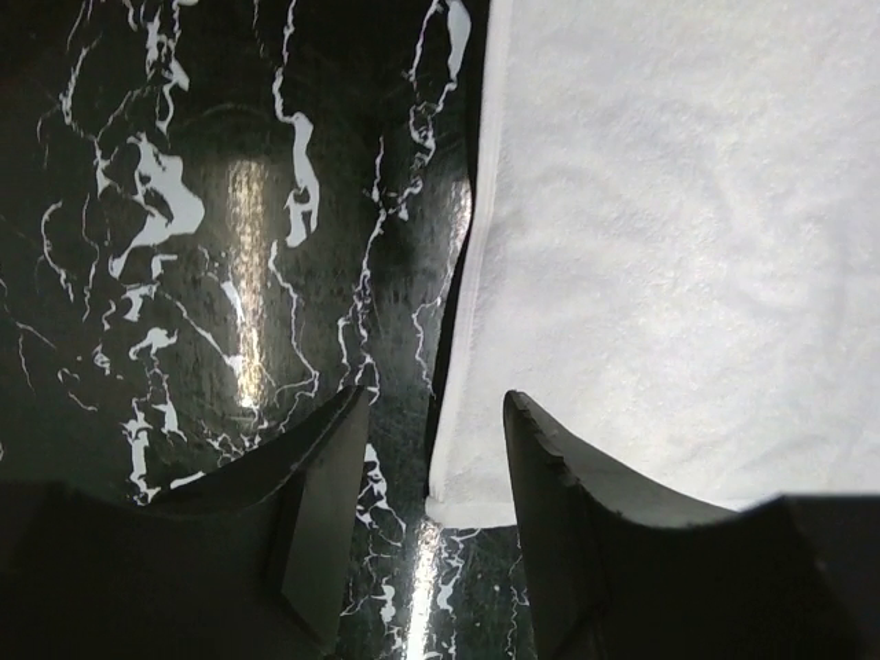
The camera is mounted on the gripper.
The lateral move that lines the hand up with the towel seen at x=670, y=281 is 11.0 cm to the right.
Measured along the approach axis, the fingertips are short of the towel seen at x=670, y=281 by 10.4 cm.
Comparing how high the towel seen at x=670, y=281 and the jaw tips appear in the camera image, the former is higher.
